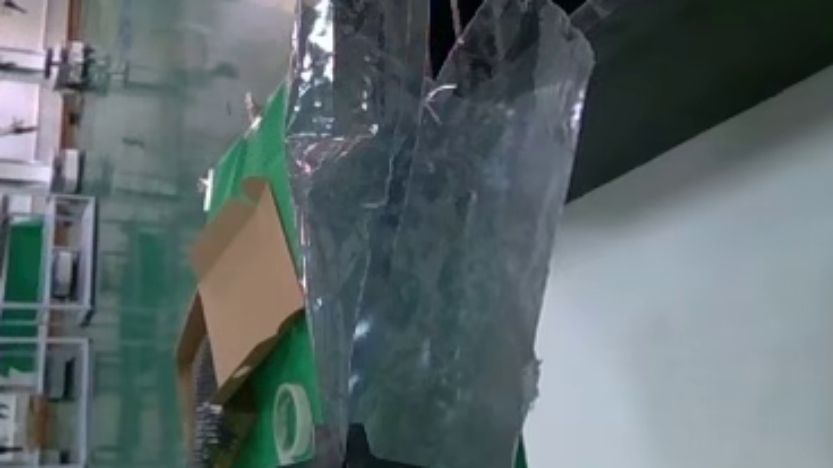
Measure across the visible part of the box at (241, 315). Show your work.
True size ≈ 31.7 cm
Edges: (228, 408), (261, 180)
Apparent size = sqrt((261 - 228)^2 + (408 - 180)^2) = 230 px
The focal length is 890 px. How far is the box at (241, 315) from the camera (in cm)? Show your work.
Distance from the camera = focal length * true size / apparent size = 890 * 31.7 / 230 = 122.7 cm
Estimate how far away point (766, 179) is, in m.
0.475
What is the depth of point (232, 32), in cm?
412.8
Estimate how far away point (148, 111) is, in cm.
555.8
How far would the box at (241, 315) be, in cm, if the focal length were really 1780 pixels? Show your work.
Distance from the camera = focal length * true size / apparent size = 1780 * 31.7 / 230 = 245.3 cm
